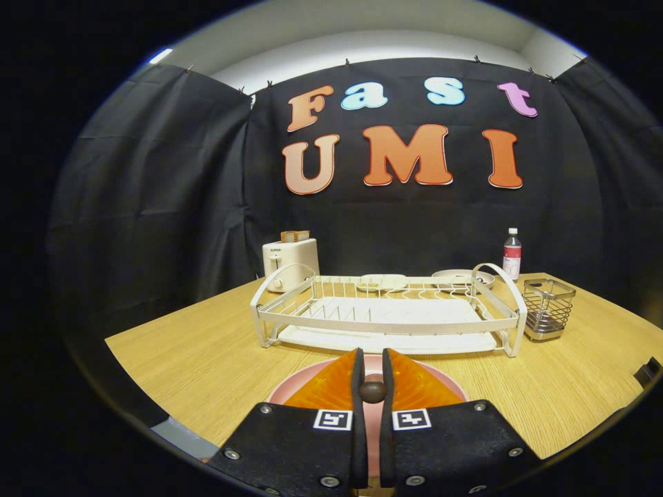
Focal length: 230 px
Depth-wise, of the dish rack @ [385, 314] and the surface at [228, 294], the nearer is the dish rack @ [385, 314].
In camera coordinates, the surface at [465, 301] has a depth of 426mm.
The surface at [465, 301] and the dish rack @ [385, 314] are 194mm apart.
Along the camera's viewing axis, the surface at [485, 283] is 539mm out.
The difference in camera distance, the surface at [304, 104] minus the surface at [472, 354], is 671mm.
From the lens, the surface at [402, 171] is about 780mm away.
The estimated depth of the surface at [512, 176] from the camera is 618mm.
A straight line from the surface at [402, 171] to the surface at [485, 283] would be 544mm long.
